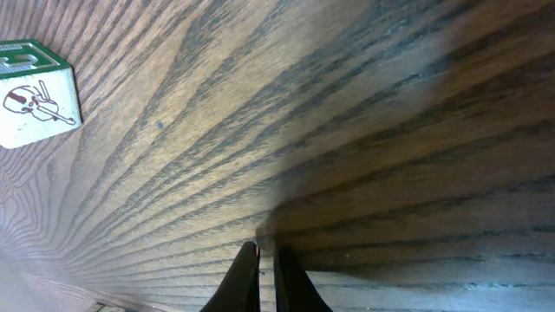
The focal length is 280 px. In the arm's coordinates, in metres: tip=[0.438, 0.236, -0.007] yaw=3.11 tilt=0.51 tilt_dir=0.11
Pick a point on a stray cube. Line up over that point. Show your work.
Stray cube: at (39, 108)
Where the gripper would land: (279, 250)
Error right in the picture ≈ -0.103 m
Error up in the picture ≈ 0.039 m
Picture right, in the arm's axes = (cos(yaw), sin(yaw)) = (cos(3.11), sin(3.11)) = (-1.000, 0.032)
Picture up, in the arm's axes = (-sin(yaw), cos(yaw)) = (-0.032, -1.000)
Move = error right × picture right + error up × picture up = -0.103 × (-1.000, 0.032) + 0.039 × (-0.032, -1.000) = (0.102, -0.042) m
Target = tip + move = (0.438, 0.236) + (0.102, -0.042) = (0.540, 0.194) m
Length of the move = √(0.102² + (-0.042)²) = 0.110 m
Lined up before the move (within 0.02 m)? 0.110 ≥ 0.02, so no
